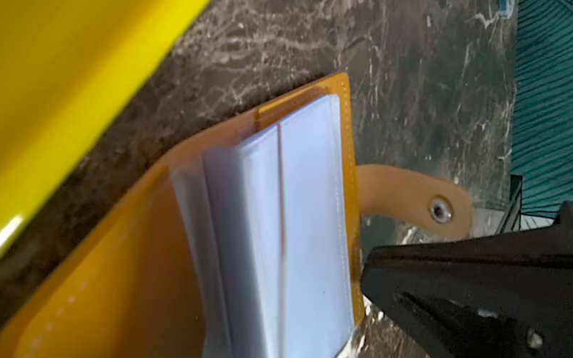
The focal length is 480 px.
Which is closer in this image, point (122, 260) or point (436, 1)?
point (122, 260)

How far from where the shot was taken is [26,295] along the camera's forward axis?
0.09m

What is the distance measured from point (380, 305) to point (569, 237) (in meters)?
0.08

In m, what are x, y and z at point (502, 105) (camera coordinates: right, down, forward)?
(0.225, -0.074, 0.505)

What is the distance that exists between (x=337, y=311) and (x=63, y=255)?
0.11m

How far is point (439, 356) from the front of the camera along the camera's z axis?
7.93 inches

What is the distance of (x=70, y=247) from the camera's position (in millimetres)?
101

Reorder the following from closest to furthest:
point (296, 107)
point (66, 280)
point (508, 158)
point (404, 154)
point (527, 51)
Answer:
point (66, 280)
point (296, 107)
point (404, 154)
point (508, 158)
point (527, 51)

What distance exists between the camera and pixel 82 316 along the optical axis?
95 mm

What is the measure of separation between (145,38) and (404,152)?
0.22 m

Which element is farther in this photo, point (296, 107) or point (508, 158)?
point (508, 158)

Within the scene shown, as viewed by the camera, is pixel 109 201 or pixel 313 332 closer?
pixel 109 201

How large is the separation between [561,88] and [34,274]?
65.7 centimetres

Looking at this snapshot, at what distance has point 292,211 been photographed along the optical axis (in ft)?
0.49

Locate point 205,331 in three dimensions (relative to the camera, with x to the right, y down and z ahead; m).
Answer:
(-0.022, 0.037, 0.130)

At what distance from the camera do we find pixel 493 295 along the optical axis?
0.572ft

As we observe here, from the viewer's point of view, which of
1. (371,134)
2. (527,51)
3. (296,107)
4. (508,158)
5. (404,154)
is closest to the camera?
(296,107)

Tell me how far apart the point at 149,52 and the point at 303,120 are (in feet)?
0.31

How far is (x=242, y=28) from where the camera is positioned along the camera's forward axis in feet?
0.46

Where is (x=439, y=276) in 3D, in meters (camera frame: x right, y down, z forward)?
(0.057, 0.033, 0.185)

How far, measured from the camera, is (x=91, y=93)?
0.06 meters

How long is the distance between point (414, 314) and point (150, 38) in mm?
168

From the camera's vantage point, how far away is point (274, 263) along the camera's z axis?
0.465 feet
